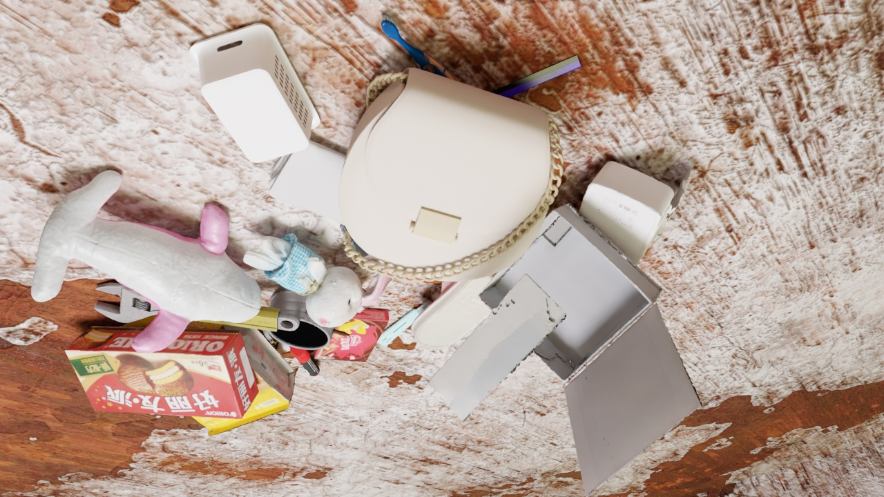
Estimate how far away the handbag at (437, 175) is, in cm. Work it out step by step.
Edges: (339, 177), (563, 177)
True size ≈ 23.4 cm
Size in pixels = 563 − 339 = 224 px
Focal length ≈ 630 px
Distance = focal length × true size / size in pixels = 630 × 23.4 / 224 = 65.8 cm
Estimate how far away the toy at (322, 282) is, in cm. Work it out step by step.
Edges: (249, 248), (371, 304)
True size ≈ 17.0 cm
Size in pixels = √((371 − 249)² + (304 − 248)²) = 134 px
Distance = focal length × true size / size in pixels = 630 × 17.0 / 134 = 79.9 cm
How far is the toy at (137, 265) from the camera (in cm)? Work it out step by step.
Edges: (41, 233), (260, 305)
True size ≈ 27.3 cm
Size in pixels = √((260 − 41)² + (305 − 233)²) = 231 px
Distance = focal length × true size / size in pixels = 630 × 27.3 / 231 = 74.5 cm
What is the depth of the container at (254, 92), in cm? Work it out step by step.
Edges: (222, 33), (287, 155)
True size ≈ 13.1 cm
Size in pixels = √((287 − 222)² + (155 − 33)²) = 138 px
Distance = focal length × true size / size in pixels = 630 × 13.1 / 138 = 59.8 cm
